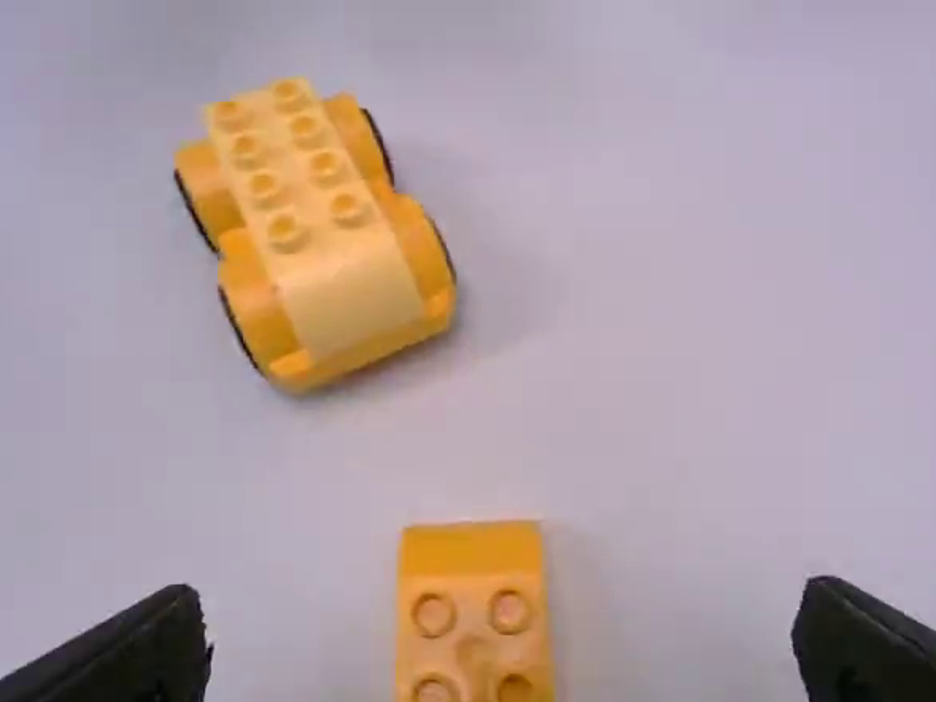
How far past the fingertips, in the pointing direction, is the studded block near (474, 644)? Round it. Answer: Roughly 0.02 m
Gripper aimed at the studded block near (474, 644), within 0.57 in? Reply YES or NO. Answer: NO
